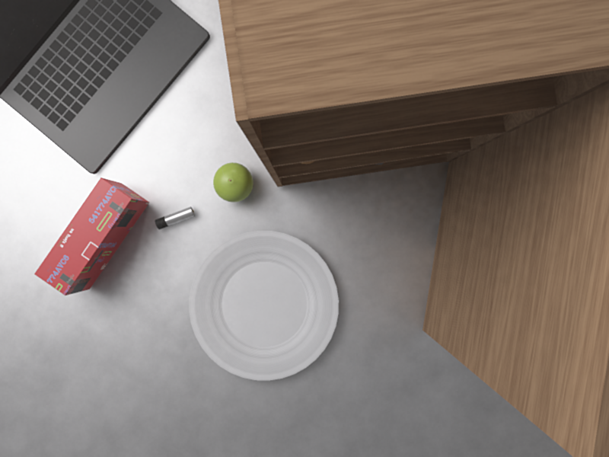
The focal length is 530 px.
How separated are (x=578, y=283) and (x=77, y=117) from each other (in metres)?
0.806

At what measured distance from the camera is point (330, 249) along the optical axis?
913 millimetres

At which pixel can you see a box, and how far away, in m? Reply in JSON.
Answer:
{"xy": [91, 237], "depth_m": 0.821}

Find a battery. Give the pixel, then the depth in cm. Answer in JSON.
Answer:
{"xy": [174, 218], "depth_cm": 89.6}

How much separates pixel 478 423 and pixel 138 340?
0.599 meters

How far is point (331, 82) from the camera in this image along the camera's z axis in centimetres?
37.5

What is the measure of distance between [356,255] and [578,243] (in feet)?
1.628

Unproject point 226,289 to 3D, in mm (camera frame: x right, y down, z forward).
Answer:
(-133, 105, 909)

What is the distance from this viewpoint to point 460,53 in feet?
1.230

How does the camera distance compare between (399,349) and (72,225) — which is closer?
(72,225)

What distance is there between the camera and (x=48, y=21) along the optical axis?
88.9 centimetres

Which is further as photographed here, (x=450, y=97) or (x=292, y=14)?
(x=450, y=97)

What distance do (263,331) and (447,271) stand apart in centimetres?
32.4

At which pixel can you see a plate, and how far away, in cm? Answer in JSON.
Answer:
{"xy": [263, 305], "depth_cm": 90.9}

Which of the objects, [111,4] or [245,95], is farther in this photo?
[111,4]

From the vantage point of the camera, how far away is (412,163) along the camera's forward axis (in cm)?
90.5

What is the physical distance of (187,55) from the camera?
2.968 feet

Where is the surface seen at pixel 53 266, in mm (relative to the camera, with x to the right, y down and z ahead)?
(-387, 59, 821)

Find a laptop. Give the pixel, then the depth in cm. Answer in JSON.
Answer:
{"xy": [91, 67], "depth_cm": 90.4}

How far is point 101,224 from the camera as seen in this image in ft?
2.693

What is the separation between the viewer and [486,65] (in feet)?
1.230
